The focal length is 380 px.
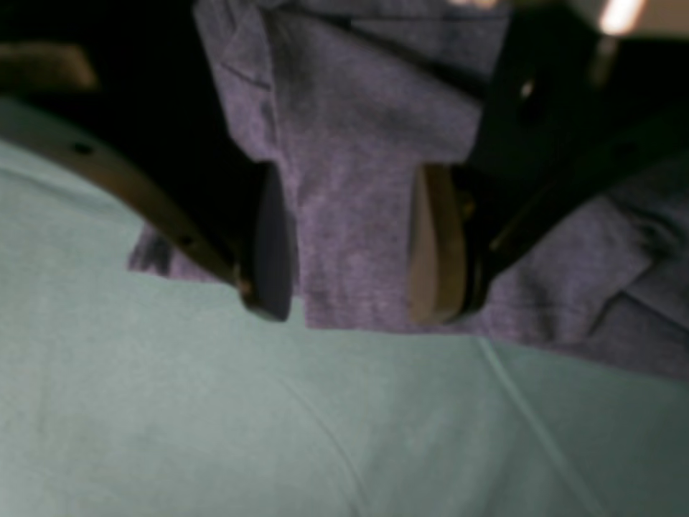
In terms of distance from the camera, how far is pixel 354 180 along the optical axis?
0.20m

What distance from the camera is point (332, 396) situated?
0.861ft

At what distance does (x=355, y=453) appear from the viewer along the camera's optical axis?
0.886 ft

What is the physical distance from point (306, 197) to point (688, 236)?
0.635ft

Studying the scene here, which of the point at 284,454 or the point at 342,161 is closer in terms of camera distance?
the point at 342,161

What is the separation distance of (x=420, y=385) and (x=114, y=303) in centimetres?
21.8

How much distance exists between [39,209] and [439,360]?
28.4 cm

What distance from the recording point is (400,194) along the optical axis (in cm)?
20.3

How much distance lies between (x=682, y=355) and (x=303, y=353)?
22.0cm

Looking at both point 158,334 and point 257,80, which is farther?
point 158,334

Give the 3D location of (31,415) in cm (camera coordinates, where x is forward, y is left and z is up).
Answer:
(31.1, 24.8, -12.4)

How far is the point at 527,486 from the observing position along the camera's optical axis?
0.25 meters

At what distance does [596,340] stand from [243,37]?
24.9 centimetres

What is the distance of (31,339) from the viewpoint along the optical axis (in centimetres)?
29.3

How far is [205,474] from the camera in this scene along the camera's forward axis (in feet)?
0.97

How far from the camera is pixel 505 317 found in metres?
0.21

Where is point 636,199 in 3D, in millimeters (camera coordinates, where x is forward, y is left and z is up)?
(184, -140, 28)

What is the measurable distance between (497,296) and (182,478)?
272mm

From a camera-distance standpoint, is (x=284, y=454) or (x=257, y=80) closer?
(x=257, y=80)

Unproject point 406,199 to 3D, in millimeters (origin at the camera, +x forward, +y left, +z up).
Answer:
(204, -33, 31)

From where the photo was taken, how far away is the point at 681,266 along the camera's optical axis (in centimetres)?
19.7
